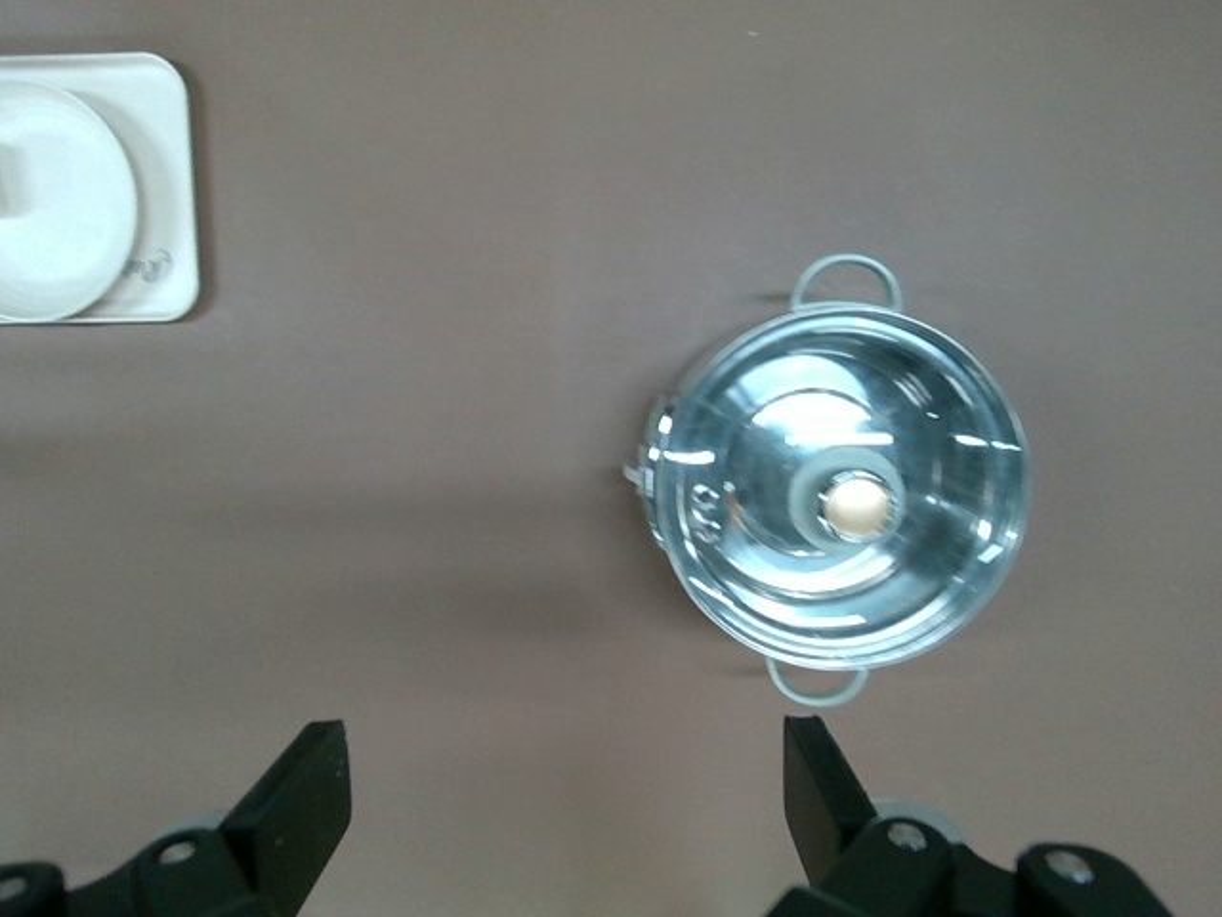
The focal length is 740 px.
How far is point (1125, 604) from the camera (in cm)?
61.6
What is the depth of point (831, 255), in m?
0.602
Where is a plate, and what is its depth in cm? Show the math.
Position in the image: (65, 170)
Edges: (68, 92), (68, 316)
Apparent size = 316 − 92 = 224 px
Physical size ≈ 18.6 cm
Distance from the camera = focal length × physical size ÷ apparent size = 740 × 18.6 ÷ 224 = 61.4 cm
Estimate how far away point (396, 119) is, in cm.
61.3
